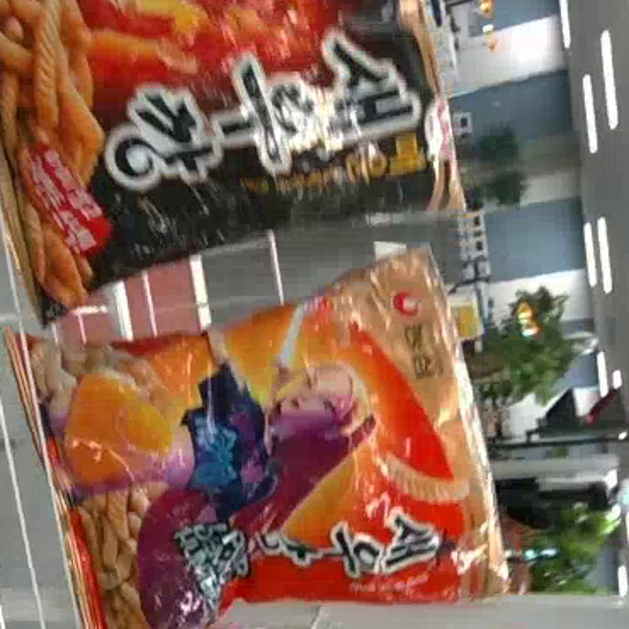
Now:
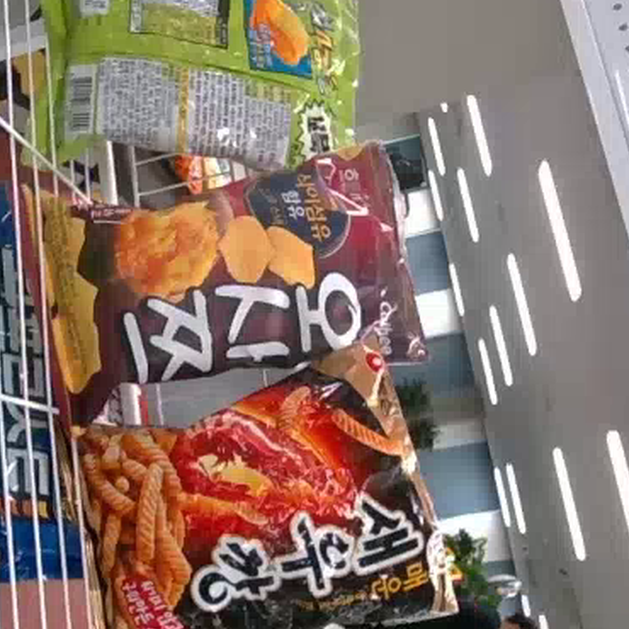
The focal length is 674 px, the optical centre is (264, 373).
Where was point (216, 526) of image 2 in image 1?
[130, 70]
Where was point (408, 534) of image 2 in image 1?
[400, 95]
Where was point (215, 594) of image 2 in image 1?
[136, 165]
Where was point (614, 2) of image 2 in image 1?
out of view
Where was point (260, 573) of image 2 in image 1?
[195, 140]
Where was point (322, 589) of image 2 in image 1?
[277, 162]
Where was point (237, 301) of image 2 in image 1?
out of view
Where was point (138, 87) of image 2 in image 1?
out of view
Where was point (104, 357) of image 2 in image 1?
out of view
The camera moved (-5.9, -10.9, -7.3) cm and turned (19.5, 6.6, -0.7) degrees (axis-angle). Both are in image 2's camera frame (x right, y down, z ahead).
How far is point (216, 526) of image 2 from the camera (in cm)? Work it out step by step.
Same point in image 1: (130, 70)
Lens distortion: small
Corrected for the turn = (130, 70) rotated by (-19.5, -6.6, 0.7) degrees = (64, 311)
Parallax in y = 311 - 526 = -215 px
Pixels from centre = 311 - 373 = -62 px
Depth = (focal length × move down - pixels from centre × move ahead) / parallax = (674 × (-10.9) - (-62) × (-7.3)) / (-215) = (-7346.6 - 452.6) / (-215) = -7799.2 / (-215) = 36.3 cm
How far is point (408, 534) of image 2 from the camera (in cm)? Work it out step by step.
Same point in image 1: (400, 95)
Lens distortion: small
Corrected for the turn = (400, 95) rotated by (-19.5, -6.6, 0.7) degrees = (315, 342)
Parallax in y = 342 - 534 = -192 px
Pixels from centre = 342 - 373 = -31 px
Depth = (focal length × move down - pixels from centre × move ahead) / parallax = (674 × (-10.9) - (-31) × (-7.3)) / (-192) = (-7346.6 - 226.3) / (-192) = -7572.9 / (-192) = 39.4 cm
